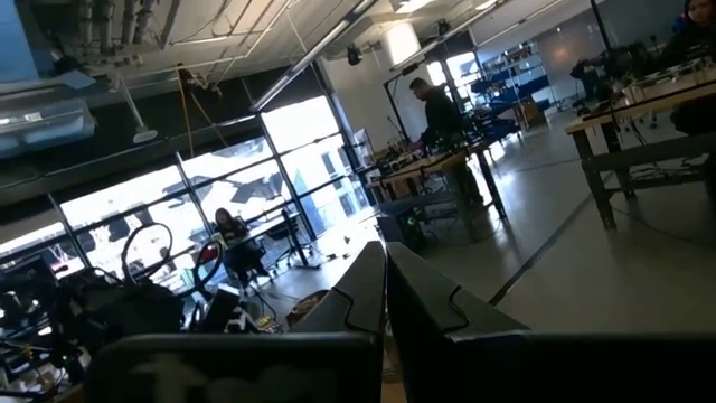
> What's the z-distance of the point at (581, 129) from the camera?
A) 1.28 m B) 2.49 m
B
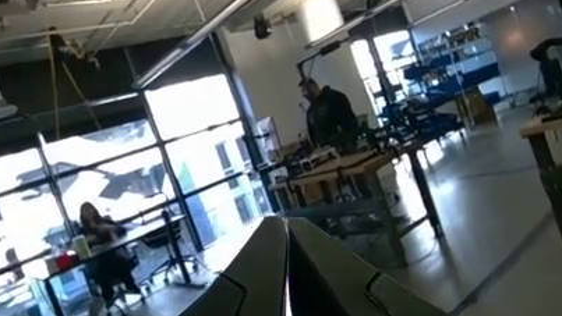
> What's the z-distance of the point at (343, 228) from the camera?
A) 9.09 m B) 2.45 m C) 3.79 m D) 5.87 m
C
